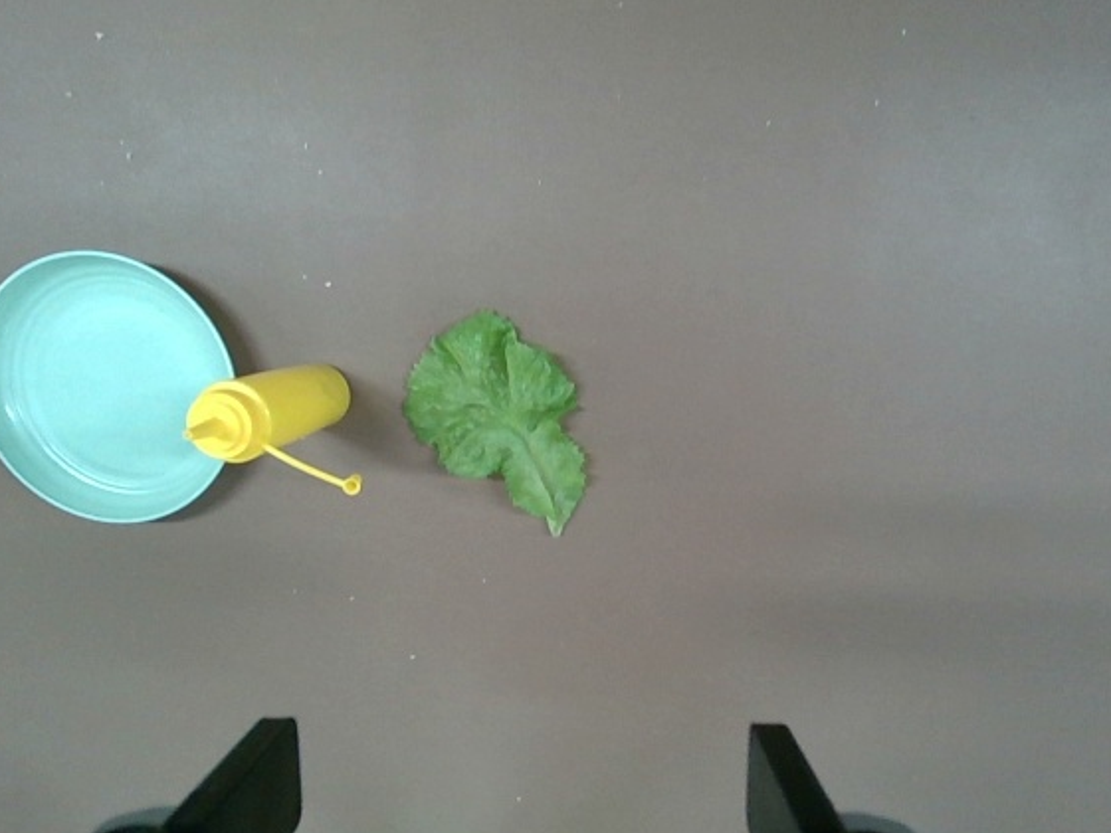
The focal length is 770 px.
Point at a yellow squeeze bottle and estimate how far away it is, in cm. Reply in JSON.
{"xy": [268, 408], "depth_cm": 44.5}
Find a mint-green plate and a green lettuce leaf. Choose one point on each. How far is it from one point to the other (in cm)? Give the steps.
Mint-green plate: pixel (60, 380), depth ≈ 57.3 cm
Green lettuce leaf: pixel (500, 412), depth ≈ 55.5 cm
Difference in the image plane ≈ 33.5 cm
Depth difference = 57.3 − 55.5 = 1.8 cm
Distance = √(difference in the image plane² + depth difference²) = √(33.5² + 1.8²) = 33.5 cm
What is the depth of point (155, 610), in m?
0.615
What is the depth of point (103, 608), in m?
0.617
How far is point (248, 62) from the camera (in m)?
0.524
